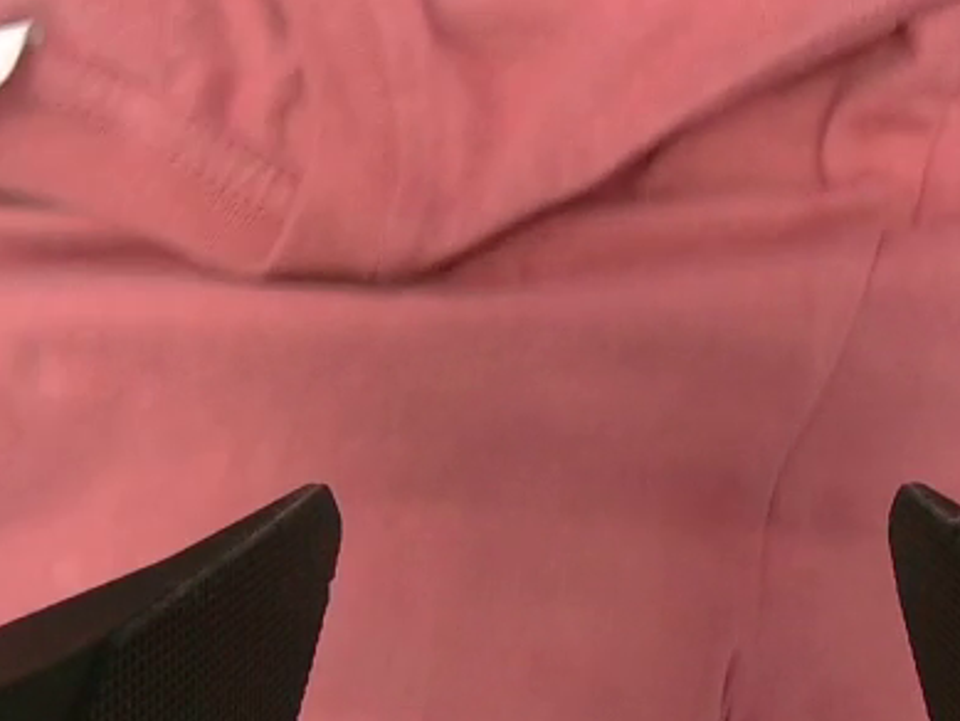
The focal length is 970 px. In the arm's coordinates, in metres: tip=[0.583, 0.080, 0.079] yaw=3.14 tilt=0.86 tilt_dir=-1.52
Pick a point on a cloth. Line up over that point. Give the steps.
Cloth: pixel (615, 314)
Spot straight below the gripper: (634, 464)
Offset right in the picture ≈ -0.004 m
Offset up in the picture ≈ 0.032 m
Picture right, in the arm's axes = (cos(yaw), sin(yaw)) = (cos(3.14), sin(3.14)) = (-1.000, 0.002)
Picture up, in the arm's axes = (-sin(yaw), cos(yaw)) = (-0.002, -1.000)
Move = offset right × picture right + offset up × picture up = -0.004 × (-1.000, 0.002) + 0.032 × (-0.002, -1.000) = (0.004, -0.032) m
Target = tip + move = (0.583, 0.080) + (0.004, -0.032) = (0.587, 0.048) m
Length of the move = √(0.004² + (-0.032)²) = 0.032 m
Lined up to begin with (within 0.02 m)? 0.032 ≥ 0.02, so no
